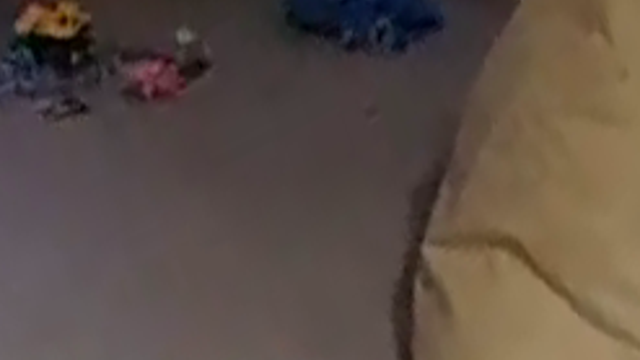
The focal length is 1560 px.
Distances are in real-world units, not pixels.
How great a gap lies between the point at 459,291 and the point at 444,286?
0.67 inches

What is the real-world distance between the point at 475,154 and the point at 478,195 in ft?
0.15

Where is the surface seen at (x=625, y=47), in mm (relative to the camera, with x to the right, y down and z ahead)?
(290, -125, 1461)

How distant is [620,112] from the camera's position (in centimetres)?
147.6

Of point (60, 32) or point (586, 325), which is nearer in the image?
point (586, 325)

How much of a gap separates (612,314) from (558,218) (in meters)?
0.11

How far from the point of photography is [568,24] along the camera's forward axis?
1.45 m

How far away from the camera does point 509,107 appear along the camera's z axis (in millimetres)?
1491

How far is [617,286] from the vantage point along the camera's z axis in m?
1.50

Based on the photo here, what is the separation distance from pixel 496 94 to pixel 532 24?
8.3cm

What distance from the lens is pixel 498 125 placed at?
150.4 cm

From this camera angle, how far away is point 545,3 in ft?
4.77

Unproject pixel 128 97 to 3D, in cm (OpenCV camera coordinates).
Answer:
(-34.6, -15.0, 284.9)

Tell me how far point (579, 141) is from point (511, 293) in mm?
164

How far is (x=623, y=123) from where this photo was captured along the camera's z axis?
4.847 ft

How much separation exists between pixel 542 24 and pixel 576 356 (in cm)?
32.7

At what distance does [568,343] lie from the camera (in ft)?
4.96

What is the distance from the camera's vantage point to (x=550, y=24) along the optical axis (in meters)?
1.45

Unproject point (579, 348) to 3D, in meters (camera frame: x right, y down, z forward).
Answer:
(0.253, 0.165, 1.512)
